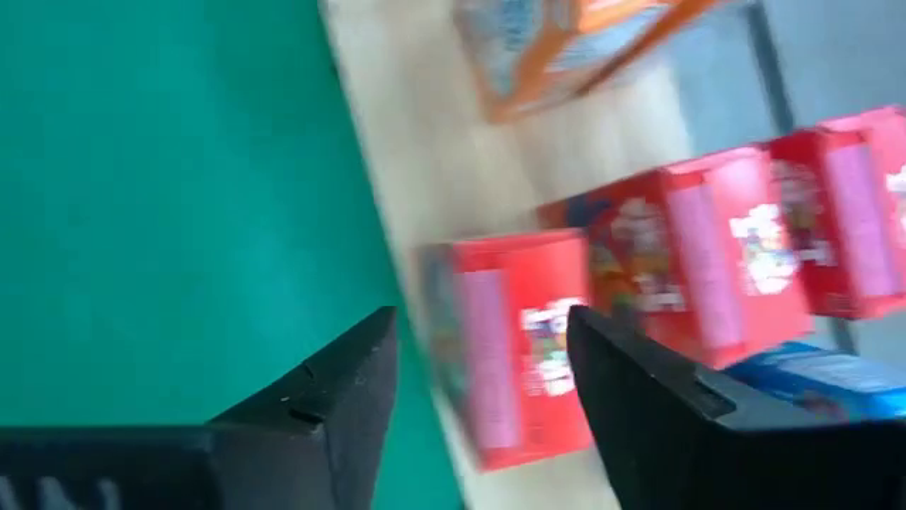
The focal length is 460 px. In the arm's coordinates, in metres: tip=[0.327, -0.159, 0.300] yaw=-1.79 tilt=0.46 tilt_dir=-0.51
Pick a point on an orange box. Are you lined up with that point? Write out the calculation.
Orange box: at (566, 44)
Where the gripper would land: (472, 324)
Offset right in the image ~ 0.037 m
Offset up in the image ~ 0.097 m
Image right, in the arm's axes = (cos(yaw), sin(yaw)) = (cos(-1.79), sin(-1.79)) = (-0.217, -0.976)
Image up, in the arm's axes = (-sin(yaw), cos(yaw)) = (0.976, -0.217)
Move = offset right * image right + offset up * image up = 0.037 * (-0.217, -0.976) + 0.097 * (0.976, -0.217) = (0.087, -0.057) m
Target = tip + move = (0.327, -0.159) + (0.087, -0.057) = (0.414, -0.216) m
Distance to move = sqrt(0.087**2 + (-0.057)**2) = 0.104 m
Lined up (within 0.02 m)? 0.104 >= 0.02, so no
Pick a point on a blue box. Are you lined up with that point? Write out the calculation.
Blue box: at (828, 383)
Where the gripper would land: (472, 324)
Offset right in the image ~ 0.149 m
Offset up in the image ~ -0.026 m
Image right, in the arm's axes = (cos(yaw), sin(yaw)) = (cos(-1.79), sin(-1.79)) = (-0.217, -0.976)
Image up, in the arm's axes = (-sin(yaw), cos(yaw)) = (0.976, -0.217)
Move = offset right * image right + offset up * image up = 0.149 * (-0.217, -0.976) + (-0.026) * (0.976, -0.217) = (-0.058, -0.140) m
Target = tip + move = (0.327, -0.159) + (-0.058, -0.140) = (0.269, -0.299) m
Distance to move = sqrt((-0.058)**2 + (-0.140)**2) = 0.152 m
Lined up (within 0.02 m)? 0.152 >= 0.02, so no
